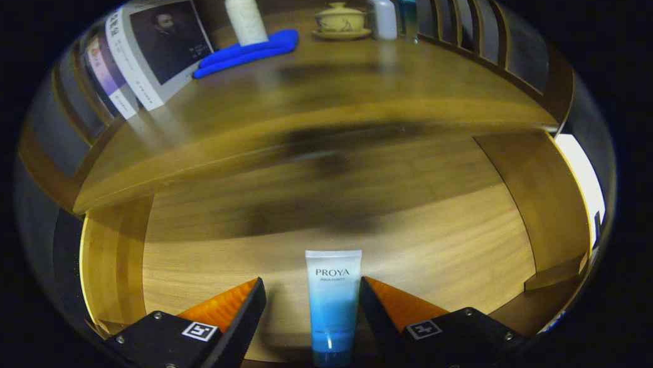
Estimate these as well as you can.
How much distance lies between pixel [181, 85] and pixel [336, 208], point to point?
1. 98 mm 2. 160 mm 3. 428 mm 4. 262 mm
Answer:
4
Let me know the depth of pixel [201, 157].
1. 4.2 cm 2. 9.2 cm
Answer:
2
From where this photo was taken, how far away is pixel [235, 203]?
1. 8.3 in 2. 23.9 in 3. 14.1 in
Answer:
1
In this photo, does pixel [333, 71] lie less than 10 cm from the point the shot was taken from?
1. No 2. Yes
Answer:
1
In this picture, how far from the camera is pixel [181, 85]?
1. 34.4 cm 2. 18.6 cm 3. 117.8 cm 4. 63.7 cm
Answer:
2
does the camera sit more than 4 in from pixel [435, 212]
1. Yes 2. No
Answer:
1
